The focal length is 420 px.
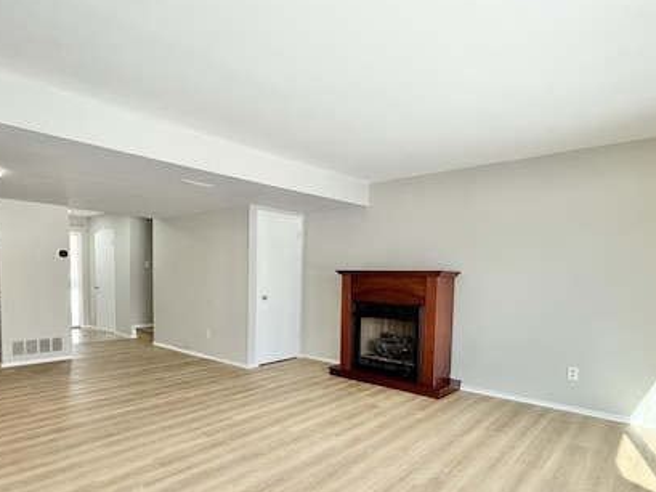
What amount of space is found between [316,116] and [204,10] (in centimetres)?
131

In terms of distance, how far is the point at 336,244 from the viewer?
5.71 metres

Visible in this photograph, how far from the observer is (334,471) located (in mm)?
2505

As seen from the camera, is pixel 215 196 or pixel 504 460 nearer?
pixel 504 460

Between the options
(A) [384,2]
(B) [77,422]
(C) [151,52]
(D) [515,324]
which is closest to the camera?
(A) [384,2]

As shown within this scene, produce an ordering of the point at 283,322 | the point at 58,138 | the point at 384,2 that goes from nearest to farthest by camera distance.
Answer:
1. the point at 384,2
2. the point at 58,138
3. the point at 283,322

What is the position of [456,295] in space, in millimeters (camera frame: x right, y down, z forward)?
(1379, 570, 4630)

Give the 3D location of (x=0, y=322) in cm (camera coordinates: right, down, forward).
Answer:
(-418, 100, 514)

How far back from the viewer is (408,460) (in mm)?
2708

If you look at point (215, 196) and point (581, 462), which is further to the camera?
point (215, 196)

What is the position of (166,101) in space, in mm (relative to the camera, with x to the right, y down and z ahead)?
(-1062, -914, 2863)

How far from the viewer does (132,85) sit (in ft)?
8.63

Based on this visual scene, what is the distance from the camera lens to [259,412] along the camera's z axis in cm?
358

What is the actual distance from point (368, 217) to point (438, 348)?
190cm

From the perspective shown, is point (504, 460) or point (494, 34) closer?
point (494, 34)

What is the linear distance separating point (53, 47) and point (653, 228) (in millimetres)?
4350

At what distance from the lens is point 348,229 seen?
5608 mm

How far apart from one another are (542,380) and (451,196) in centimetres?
209

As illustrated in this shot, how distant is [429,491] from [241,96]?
2654 mm

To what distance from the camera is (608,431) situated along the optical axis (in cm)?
334

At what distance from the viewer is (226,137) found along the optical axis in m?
3.58

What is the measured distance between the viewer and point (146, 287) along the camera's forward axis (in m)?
8.05

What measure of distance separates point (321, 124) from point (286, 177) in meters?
1.09
